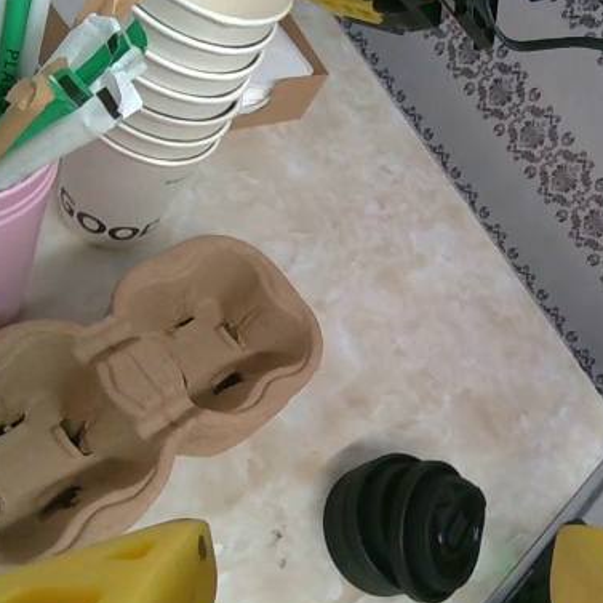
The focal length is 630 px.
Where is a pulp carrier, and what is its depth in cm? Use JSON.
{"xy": [120, 399], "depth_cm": 29.5}
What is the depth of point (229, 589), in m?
0.368
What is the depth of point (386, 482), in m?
0.402
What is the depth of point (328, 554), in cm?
41.2
